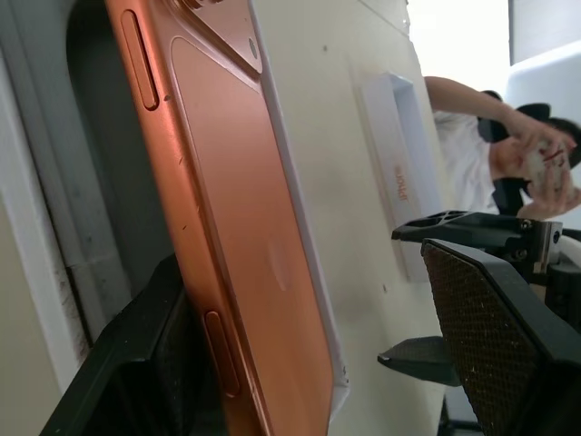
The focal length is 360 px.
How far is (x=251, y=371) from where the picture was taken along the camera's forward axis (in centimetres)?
7.1

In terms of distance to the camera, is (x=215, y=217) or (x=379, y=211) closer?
(x=215, y=217)

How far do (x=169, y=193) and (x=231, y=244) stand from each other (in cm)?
1.6

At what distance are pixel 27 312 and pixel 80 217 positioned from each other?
23 millimetres

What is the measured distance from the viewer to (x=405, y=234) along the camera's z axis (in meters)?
0.17

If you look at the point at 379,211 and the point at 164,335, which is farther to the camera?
the point at 379,211

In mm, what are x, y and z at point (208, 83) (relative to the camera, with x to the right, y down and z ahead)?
(-19, -32, 84)

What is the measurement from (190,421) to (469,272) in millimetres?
62

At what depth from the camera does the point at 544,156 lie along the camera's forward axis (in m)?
0.86

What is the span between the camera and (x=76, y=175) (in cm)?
8.4

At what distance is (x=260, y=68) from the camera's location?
134 mm

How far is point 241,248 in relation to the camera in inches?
3.09

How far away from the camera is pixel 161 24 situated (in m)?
0.07

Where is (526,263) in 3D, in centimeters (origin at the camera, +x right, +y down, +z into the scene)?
(11.5, 2.2, 17.3)

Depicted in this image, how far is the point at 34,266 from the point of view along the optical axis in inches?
2.97

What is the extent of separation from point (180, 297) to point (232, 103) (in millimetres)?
57

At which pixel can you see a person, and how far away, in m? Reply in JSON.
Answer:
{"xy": [508, 150], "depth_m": 0.994}
